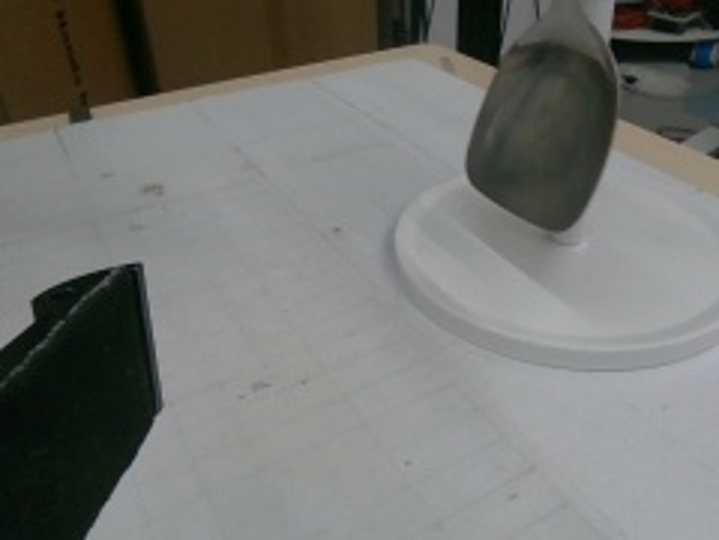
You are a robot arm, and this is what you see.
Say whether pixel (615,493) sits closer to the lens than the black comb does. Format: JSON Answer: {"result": null}
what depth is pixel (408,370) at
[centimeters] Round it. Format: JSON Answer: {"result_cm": 32}
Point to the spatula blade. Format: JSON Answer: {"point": [543, 112]}
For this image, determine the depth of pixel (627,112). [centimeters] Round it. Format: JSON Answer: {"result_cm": 271}
